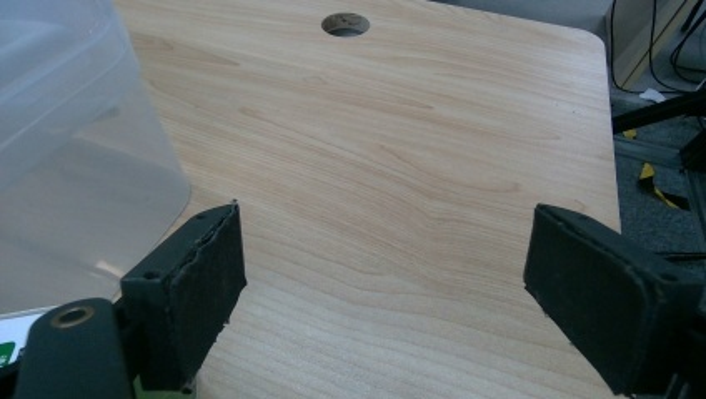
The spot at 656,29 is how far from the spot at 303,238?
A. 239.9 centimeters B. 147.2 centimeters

B

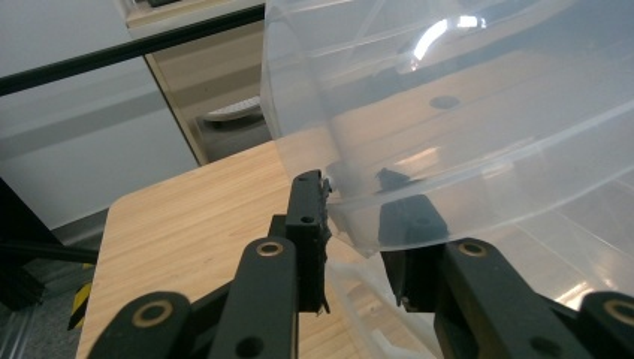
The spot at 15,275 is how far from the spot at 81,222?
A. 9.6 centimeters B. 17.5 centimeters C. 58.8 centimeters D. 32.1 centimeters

D

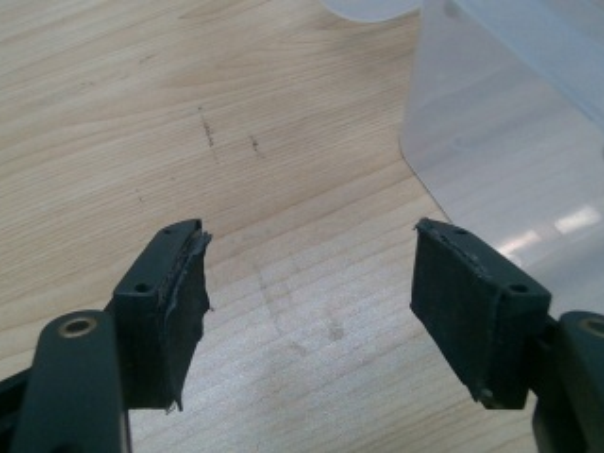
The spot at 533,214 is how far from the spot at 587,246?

1.8 centimeters

